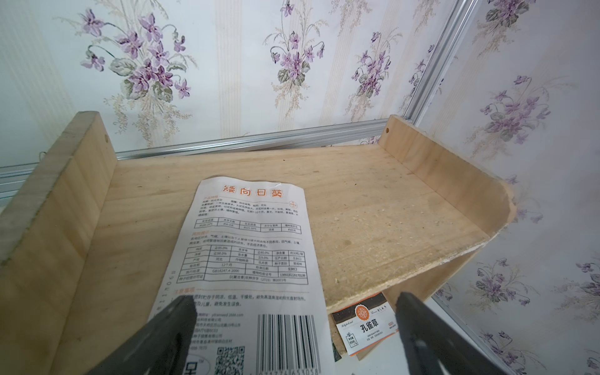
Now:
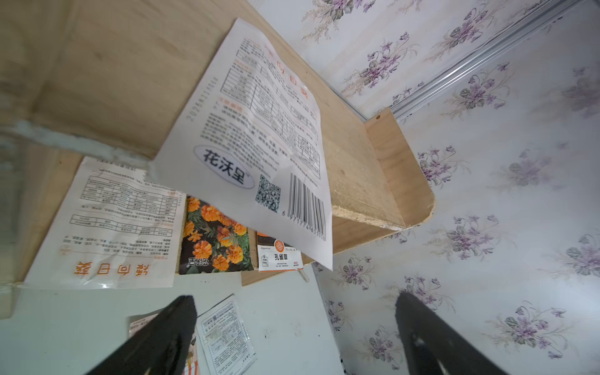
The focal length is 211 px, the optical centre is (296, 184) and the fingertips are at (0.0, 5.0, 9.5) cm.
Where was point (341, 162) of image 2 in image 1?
[343, 230]
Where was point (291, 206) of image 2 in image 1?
[259, 360]
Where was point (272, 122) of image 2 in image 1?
[232, 270]
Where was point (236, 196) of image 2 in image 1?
out of view
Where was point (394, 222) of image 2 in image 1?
[459, 248]
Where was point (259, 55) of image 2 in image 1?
[216, 207]
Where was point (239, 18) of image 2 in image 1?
[201, 182]
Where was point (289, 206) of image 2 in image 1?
[256, 363]
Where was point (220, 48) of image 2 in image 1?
[180, 234]
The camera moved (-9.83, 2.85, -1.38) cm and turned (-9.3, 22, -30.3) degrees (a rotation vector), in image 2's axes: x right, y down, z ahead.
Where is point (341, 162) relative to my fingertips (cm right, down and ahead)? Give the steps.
Same point in image 1: (343, 230)
Lens distortion: small
Corrected for the turn = (343, 230) rotated by (9.3, -22, 30.3) degrees = (244, 192)
Shift in x = 244 - 341 = -97 px
Pixels from centre = 244 - 296 = -52 px
Depth = (focal length * move right - pixels from centre * move ahead) / shift = (211 * (-9.83) - (-52) * (-1.38)) / (-97) = (-2074.13 - 71.76) / (-97) = -2145.89 / (-97) = 22.1 cm
Right of the camera = (x - centre x) * depth / focal length = (341 - 296) * 22.1 / 211 = 4.7 cm
Down from the camera = (y - centre y) * depth / focal length = (162 - 184) * 22.1 / 211 = -2.3 cm
From the fingertips = (right, down, depth) - fingertips = (4.7, -2.3, 22.1) - (0.0, 5.0, 9.5) = (4.7, -7.3, 12.6) cm
Between the fingers? no
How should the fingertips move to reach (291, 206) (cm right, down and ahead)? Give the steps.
Same point in image 1: (259, 360)
Lens distortion: small
Corrected for the turn = (259, 360) rotated by (9.3, -22, 30.3) degrees = (86, 275)
Shift in x = 86 - 291 = -205 px
Pixels from centre = 86 - 296 = -210 px
Depth = (focal length * move right - pixels from centre * move ahead) / shift = (211 * (-9.83) - (-210) * (-1.38)) / (-205) = (-2074.13 - 289.8) / (-205) = -2363.93 / (-205) = 11.5 cm
Right of the camera = (x - centre x) * depth / focal length = (291 - 296) * 11.5 / 211 = -0.3 cm
Down from the camera = (y - centre y) * depth / focal length = (206 - 184) * 11.5 / 211 = 1.2 cm
From the fingertips = (right, down, depth) - fingertips = (-0.3, 1.2, 11.5) - (0.0, 5.0, 9.5) = (-0.3, -3.8, 2.0) cm
Between the fingers? no
